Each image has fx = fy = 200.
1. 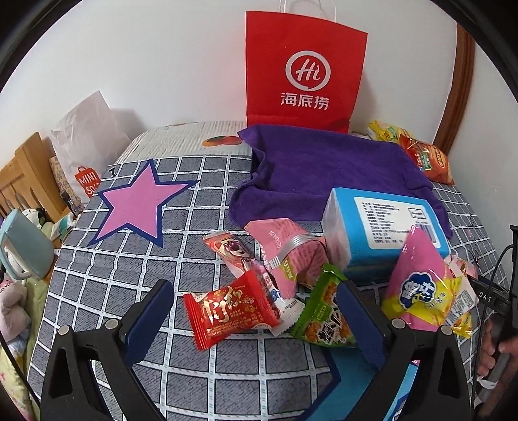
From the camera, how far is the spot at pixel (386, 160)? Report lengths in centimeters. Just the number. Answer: 33.9
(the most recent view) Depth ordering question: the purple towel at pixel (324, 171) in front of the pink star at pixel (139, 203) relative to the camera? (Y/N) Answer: N
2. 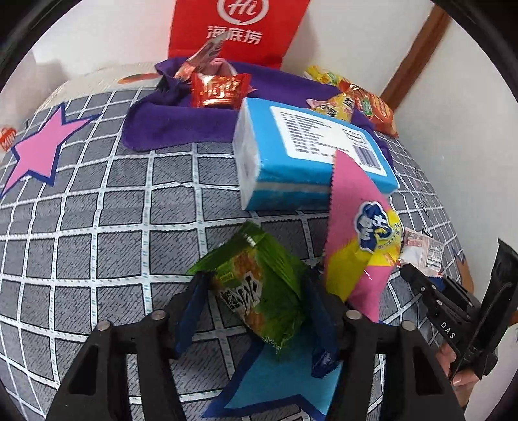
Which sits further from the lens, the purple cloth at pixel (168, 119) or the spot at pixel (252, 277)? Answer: purple cloth at pixel (168, 119)
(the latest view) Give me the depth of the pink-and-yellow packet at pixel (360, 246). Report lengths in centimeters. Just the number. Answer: 11.1
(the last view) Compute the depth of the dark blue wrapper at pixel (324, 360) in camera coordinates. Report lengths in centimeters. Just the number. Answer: 8.8
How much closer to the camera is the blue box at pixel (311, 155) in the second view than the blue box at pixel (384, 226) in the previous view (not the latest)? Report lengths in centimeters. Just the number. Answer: 3.7
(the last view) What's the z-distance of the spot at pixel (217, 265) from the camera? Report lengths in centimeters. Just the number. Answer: 10.9
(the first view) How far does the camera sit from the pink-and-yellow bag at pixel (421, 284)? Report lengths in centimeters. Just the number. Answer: 12.4
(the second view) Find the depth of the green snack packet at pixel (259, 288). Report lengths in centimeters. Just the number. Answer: 9.8
